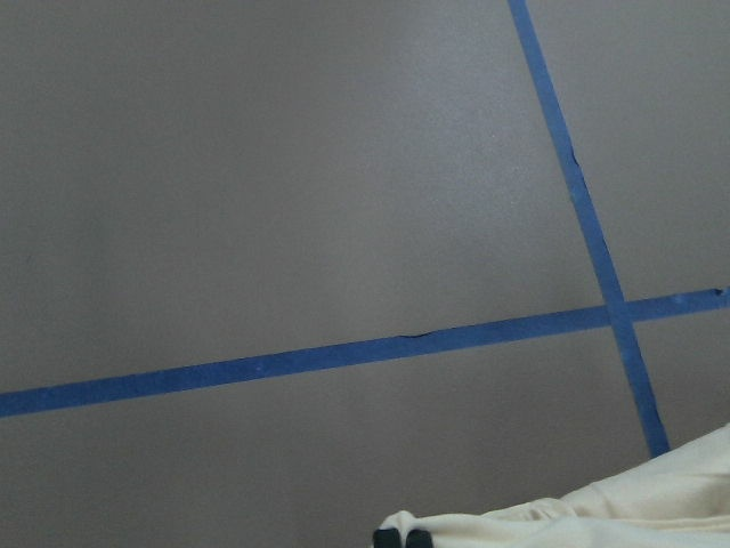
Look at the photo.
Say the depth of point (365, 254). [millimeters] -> Roughly 252 mm.
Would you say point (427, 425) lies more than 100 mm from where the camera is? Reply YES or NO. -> YES.
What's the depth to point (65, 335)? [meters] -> Roughly 0.233 m.
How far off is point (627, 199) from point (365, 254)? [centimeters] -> Roughly 13.6 cm.
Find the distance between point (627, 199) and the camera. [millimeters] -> Roughly 267 mm.
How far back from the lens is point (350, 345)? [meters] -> Roughly 0.238 m.
